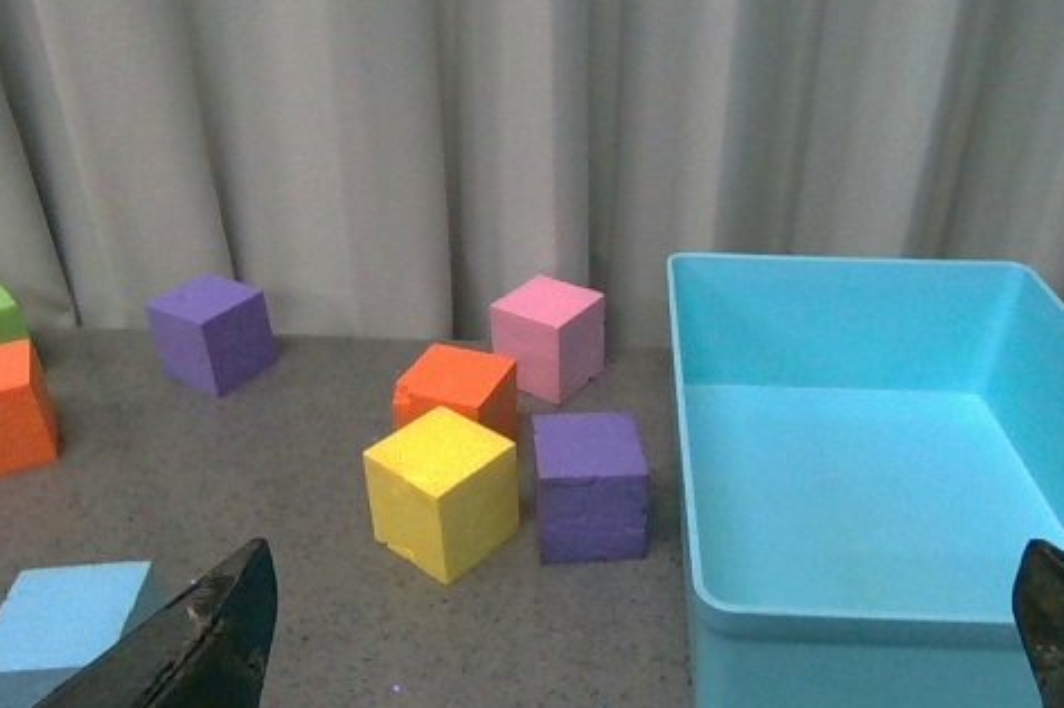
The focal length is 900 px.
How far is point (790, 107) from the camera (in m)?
0.67
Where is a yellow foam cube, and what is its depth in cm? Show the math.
Pixel: (445, 474)
Edges: (403, 428), (487, 554)
Size in the image = sqrt((487 - 403)^2 + (554 - 428)^2) = 151 px
True size: about 8.2 cm
Depth = focal length * true size / size in the image = 900 * 8.2 / 151 = 48.9 cm
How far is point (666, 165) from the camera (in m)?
0.67
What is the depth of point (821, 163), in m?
0.68
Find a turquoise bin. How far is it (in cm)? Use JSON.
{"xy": [896, 420], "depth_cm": 61.0}
